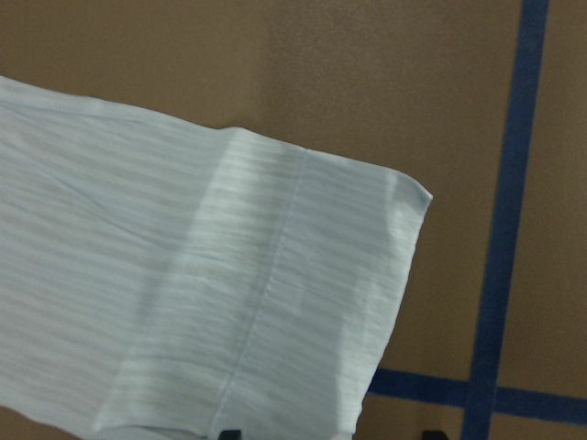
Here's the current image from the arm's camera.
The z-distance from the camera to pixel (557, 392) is 6.1 in.
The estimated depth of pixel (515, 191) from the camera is 6.2 in.
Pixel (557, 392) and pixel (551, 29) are 5.3 in apart.
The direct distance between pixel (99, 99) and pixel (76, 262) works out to 2.5 in.
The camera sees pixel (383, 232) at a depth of 6.2 in.
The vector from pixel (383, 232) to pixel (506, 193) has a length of 1.9 in.
